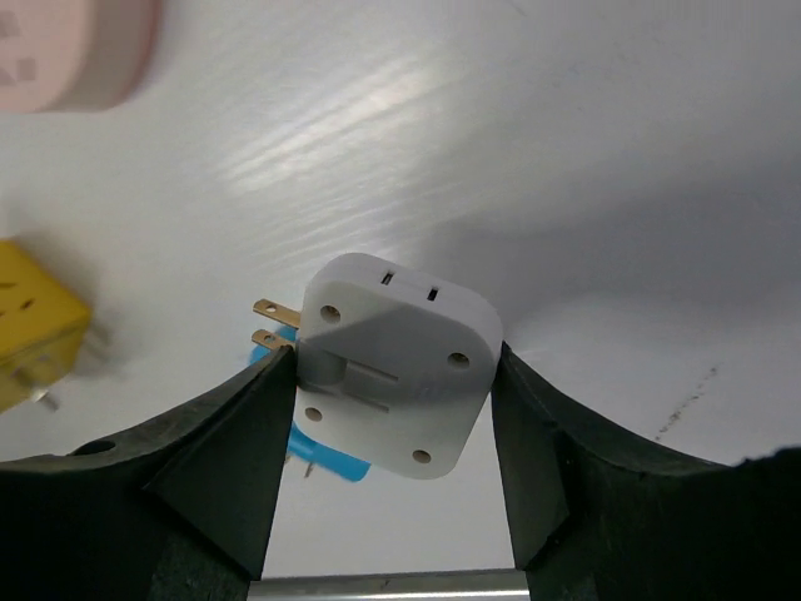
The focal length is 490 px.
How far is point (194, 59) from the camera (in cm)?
17.0
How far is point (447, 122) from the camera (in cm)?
15.4
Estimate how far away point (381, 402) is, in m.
0.139
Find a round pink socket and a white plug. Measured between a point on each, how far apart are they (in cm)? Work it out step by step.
Round pink socket: pixel (73, 55), depth ≈ 15.9 cm
White plug: pixel (398, 344), depth ≈ 12.7 cm
Gap in the image plane ≈ 14.1 cm
Depth gap = 15.9 − 12.7 = 3.2 cm
Distance = √(gap in the image plane² + depth gap²) = √(14.1² + 3.2²) = 14.5 cm
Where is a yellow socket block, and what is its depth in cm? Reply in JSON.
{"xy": [43, 318], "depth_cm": 22.7}
